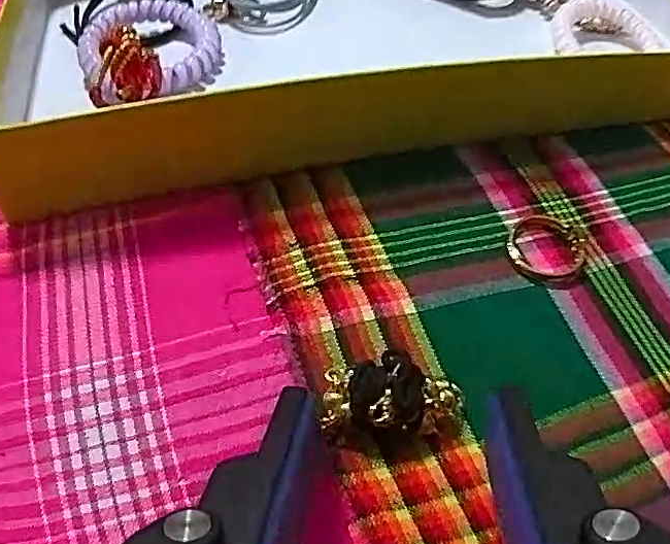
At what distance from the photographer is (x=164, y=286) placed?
15.7 centimetres

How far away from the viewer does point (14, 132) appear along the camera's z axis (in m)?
0.143

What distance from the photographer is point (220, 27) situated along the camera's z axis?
0.231 metres

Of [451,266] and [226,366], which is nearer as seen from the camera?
[226,366]

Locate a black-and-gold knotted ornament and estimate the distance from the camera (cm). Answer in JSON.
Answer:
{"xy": [390, 399], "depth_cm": 12.7}

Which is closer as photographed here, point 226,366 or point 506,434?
point 506,434

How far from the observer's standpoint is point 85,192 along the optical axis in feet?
0.544

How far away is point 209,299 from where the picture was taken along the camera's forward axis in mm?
155

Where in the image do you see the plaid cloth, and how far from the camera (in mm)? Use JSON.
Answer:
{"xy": [3, 345], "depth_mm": 143}

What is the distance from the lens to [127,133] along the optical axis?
0.154 metres

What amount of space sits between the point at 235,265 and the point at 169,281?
0.018 meters

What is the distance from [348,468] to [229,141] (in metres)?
0.090

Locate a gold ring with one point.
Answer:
(546, 244)

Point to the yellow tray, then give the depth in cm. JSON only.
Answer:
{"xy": [312, 139], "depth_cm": 17.4}

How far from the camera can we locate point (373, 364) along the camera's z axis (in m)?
0.133

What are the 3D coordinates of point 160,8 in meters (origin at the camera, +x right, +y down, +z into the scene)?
(-0.069, -0.099, 0.220)

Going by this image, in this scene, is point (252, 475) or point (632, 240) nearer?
point (252, 475)

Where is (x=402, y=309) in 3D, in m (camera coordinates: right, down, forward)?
(0.017, 0.009, 0.156)

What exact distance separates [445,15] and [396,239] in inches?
4.98

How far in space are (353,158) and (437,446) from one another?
0.298ft

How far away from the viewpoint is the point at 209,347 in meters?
0.147
